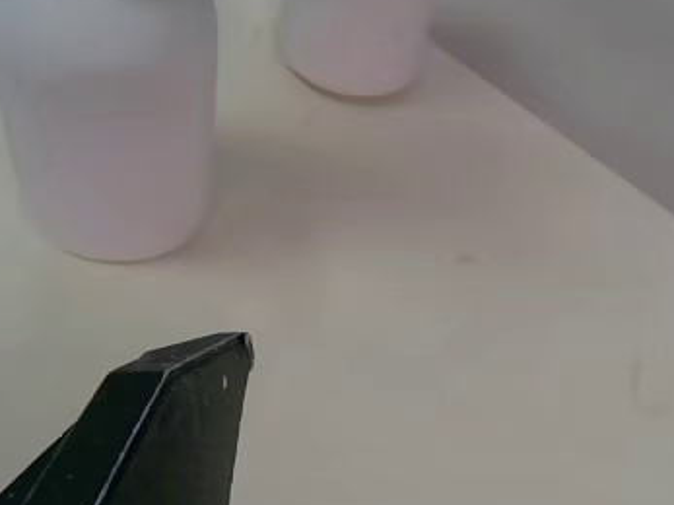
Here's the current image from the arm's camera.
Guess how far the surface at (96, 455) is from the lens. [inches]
2.7 inches.
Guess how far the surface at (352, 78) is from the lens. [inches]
16.2 inches.
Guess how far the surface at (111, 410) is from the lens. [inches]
2.9 inches.
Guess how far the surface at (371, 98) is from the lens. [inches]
17.3 inches.
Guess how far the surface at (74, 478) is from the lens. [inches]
2.6 inches.
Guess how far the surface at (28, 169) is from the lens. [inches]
12.1 inches.
